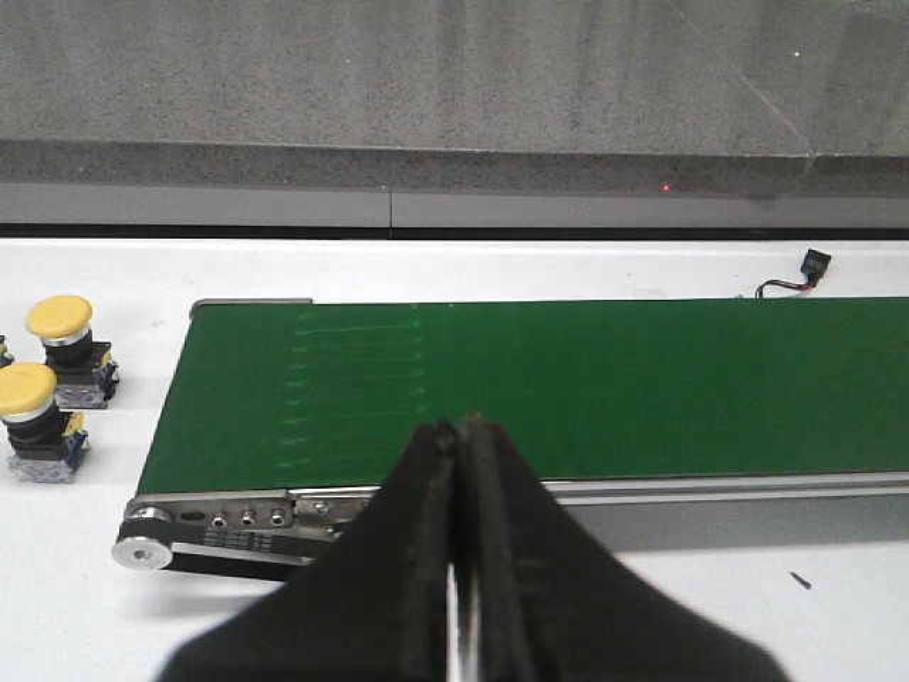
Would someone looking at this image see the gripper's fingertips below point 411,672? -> No.
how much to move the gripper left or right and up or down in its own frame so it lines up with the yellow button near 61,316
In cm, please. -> Left 24.0 cm, down 8.4 cm.
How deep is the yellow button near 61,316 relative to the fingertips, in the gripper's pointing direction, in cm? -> Roughly 31.6 cm.
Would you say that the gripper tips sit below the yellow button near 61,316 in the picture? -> Yes.
